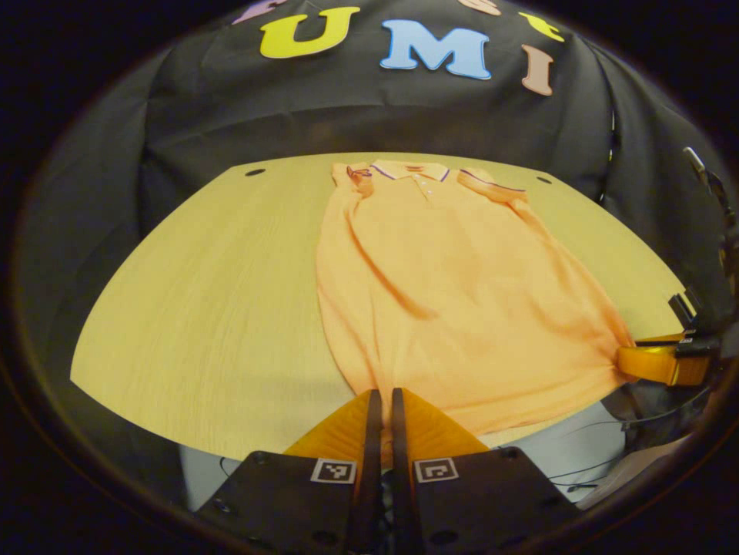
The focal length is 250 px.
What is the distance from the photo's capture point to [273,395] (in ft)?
0.52

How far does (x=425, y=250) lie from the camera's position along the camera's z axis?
29.2 cm

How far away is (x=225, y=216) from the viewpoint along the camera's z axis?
1.275 feet

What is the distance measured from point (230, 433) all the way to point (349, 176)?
20.66 inches

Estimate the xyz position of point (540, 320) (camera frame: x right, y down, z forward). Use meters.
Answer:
(0.170, 0.048, 0.201)

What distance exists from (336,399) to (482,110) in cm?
98.4

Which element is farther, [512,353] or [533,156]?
[533,156]

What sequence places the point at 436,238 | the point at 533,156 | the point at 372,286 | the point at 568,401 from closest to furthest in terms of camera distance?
the point at 568,401 < the point at 372,286 < the point at 436,238 < the point at 533,156

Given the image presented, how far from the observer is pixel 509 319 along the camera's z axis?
0.21 meters

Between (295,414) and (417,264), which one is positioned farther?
(417,264)

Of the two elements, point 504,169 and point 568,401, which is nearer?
point 568,401

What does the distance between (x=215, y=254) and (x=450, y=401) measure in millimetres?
346

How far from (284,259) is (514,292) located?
268 millimetres

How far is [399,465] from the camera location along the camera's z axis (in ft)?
0.22

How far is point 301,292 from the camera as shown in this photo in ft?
0.80

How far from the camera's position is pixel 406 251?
0.948 feet

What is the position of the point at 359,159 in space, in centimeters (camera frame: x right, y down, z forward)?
(-3.3, -39.6, 65.1)

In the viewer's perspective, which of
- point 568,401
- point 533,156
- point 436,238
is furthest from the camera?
point 533,156

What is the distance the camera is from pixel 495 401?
0.15 m

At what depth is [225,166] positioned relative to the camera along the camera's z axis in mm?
711

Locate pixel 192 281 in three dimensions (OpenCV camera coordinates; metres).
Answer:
(-0.231, 0.005, 0.259)

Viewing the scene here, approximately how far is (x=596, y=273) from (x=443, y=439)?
373 mm

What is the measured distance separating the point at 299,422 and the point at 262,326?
106mm
